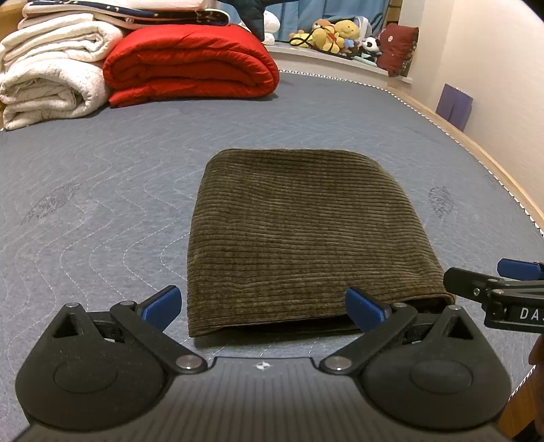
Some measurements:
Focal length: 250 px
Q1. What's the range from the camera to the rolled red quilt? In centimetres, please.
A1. 65.0 centimeters

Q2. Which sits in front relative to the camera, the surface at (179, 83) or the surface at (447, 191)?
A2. the surface at (447, 191)

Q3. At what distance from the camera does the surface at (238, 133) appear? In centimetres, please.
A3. 58.3 centimeters

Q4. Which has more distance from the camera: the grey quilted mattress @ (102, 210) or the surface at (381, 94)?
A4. the surface at (381, 94)

